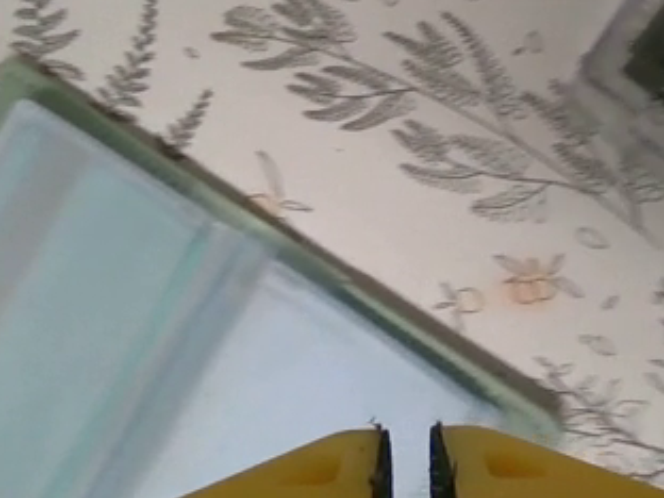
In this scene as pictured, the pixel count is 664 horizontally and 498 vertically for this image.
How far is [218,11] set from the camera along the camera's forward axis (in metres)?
0.193

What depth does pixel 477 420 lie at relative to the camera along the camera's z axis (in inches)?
7.27

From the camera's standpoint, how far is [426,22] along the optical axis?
18.1 cm

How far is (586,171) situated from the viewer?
6.95 inches

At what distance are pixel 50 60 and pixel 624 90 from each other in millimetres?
137

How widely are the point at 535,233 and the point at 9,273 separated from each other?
0.123 meters

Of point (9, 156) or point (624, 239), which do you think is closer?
point (624, 239)

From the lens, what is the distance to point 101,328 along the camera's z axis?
0.202m

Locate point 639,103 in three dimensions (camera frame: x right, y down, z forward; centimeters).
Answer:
(6.6, -3.1, 17.2)

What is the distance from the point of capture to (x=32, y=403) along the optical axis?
0.683 feet

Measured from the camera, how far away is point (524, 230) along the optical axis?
18.2 cm

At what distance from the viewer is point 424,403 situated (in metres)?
0.187

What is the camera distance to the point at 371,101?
0.613 ft

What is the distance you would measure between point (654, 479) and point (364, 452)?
0.122 meters

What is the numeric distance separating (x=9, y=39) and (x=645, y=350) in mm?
168

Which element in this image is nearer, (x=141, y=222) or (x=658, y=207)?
(x=658, y=207)

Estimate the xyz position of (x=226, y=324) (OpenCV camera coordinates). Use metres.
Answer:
(-0.023, 0.017, 0.195)

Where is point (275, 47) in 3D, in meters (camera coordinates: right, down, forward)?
(-0.013, -0.047, 0.191)

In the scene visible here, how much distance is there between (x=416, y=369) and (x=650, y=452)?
0.054 meters

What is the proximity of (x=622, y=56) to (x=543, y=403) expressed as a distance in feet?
0.256
